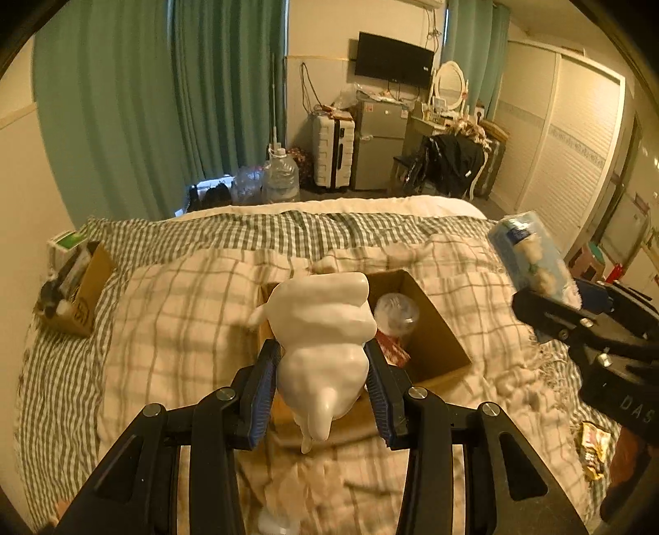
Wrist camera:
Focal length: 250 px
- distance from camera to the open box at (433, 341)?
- It's roughly 28.8 cm from the lens.
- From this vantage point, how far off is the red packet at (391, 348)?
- I'd say 29.9 cm.
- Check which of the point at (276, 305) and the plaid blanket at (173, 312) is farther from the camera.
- The plaid blanket at (173, 312) is further away.
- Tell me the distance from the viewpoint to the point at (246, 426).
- Looks like 6.6 cm.
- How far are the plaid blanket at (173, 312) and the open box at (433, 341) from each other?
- Approximately 36.3 cm.
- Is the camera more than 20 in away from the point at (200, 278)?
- no
